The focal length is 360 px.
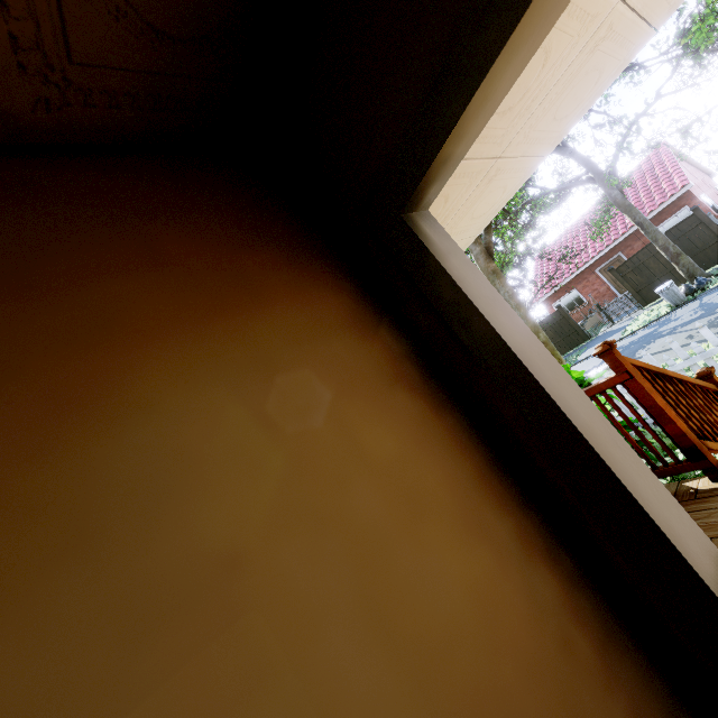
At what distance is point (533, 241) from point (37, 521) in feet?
65.8

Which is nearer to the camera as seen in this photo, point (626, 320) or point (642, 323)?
point (642, 323)

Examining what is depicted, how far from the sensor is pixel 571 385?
1089mm

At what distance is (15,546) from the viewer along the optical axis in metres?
0.62

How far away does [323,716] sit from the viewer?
67 cm

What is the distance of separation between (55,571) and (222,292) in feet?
2.35

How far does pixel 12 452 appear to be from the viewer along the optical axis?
2.23 feet

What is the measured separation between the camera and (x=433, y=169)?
106 centimetres

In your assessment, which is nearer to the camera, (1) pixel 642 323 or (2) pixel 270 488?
(2) pixel 270 488

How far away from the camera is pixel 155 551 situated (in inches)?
27.3

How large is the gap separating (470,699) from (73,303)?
128cm

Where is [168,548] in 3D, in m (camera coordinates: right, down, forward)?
(-0.37, 0.37, 0.70)

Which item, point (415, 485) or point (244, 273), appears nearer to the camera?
point (415, 485)

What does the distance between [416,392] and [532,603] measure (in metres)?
0.65

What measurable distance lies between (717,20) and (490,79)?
47.4 ft

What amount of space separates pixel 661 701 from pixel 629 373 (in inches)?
85.6

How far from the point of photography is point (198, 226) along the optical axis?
3.71ft

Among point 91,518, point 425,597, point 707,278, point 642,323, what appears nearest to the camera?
point 91,518

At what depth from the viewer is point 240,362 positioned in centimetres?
96

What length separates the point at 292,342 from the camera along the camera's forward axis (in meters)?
1.06

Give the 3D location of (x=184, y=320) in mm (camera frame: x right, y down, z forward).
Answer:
(-464, -103, 955)

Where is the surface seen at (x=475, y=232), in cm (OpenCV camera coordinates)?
(132, -143, 407)

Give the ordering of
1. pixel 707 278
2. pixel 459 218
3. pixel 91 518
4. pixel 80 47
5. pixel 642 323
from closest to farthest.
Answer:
pixel 91 518
pixel 80 47
pixel 459 218
pixel 707 278
pixel 642 323
